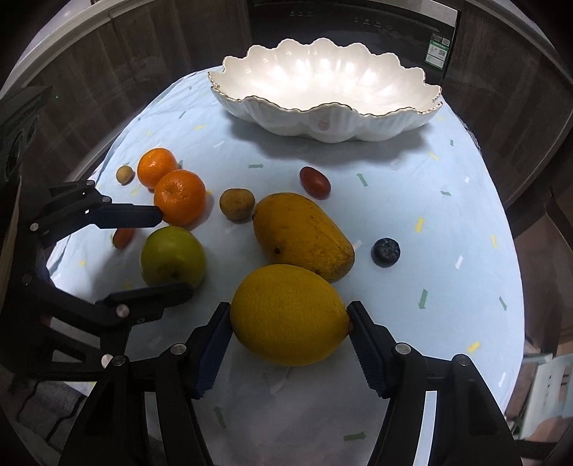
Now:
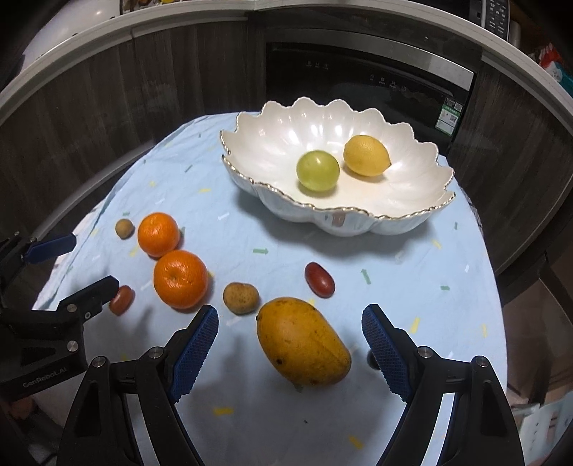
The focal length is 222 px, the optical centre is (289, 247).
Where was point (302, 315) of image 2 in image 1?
[296, 202]
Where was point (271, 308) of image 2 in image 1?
[266, 200]
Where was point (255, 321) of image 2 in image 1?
[251, 222]
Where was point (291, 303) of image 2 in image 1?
[285, 194]
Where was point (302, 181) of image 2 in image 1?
hidden
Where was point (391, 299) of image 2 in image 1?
[391, 199]
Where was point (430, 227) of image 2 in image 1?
[425, 141]
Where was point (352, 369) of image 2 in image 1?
[357, 264]
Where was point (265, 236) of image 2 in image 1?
[260, 154]
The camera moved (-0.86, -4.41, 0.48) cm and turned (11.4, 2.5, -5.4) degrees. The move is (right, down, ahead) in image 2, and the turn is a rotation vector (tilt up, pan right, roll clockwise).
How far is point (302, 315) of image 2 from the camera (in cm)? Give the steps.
In image 1: (296, 202)
Lens distortion: small
With the camera's turn undone = (296, 202) rotated by (-11.4, -2.5, 5.4) degrees = (288, 247)
Shift in y = 247 - 315 = -68 px
Pixels from centre = 247 - 247 = 0 px
Depth = (focal length × move down - pixels from centre × move ahead) / shift = (222 × (-4.41) - 0 × 0.48) / (-68) = (-979.02 - 0) / (-68) = -979.02 / (-68) = 14.4 cm
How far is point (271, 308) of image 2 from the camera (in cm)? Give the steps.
In image 1: (266, 200)
Lens distortion: small
With the camera's turn undone = (266, 200) rotated by (-11.4, -2.5, 5.4) degrees = (259, 242)
Shift in y = 242 - 308 = -66 px
Pixels from centre = 242 - 247 = -5 px
Depth = (focal length × move down - pixels from centre × move ahead) / shift = (222 × (-4.41) - (-5) × 0.48) / (-66) = (-979.02 - (-2.4)) / (-66) = -976.62 / (-66) = 14.8 cm
